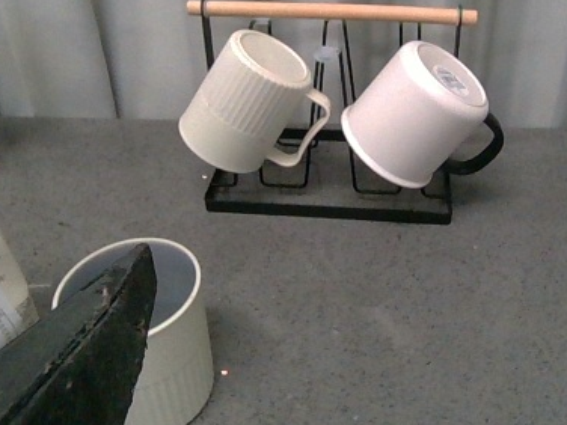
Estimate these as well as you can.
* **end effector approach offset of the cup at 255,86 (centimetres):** 34
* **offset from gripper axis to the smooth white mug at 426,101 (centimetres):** 5 to the right and 14 down
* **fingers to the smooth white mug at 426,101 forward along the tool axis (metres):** 0.32
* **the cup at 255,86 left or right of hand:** left
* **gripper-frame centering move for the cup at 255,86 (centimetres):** 8 to the left and 14 down
